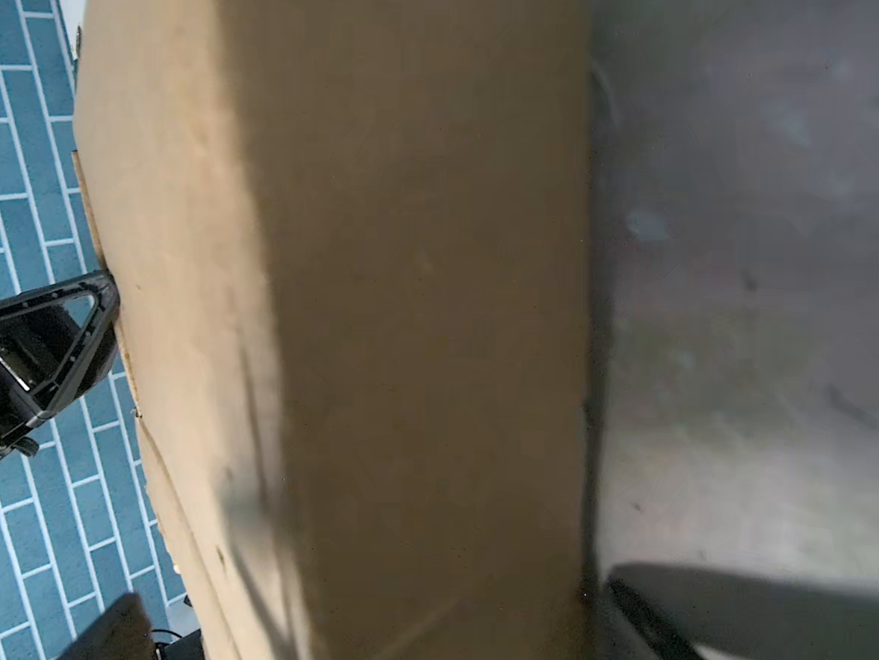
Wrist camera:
Prompt: Estimate the distance from the fingertips to the cardboard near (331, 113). Tell me briefly.
Response: Straight-line range from the fingertips to the cardboard: 83 mm.

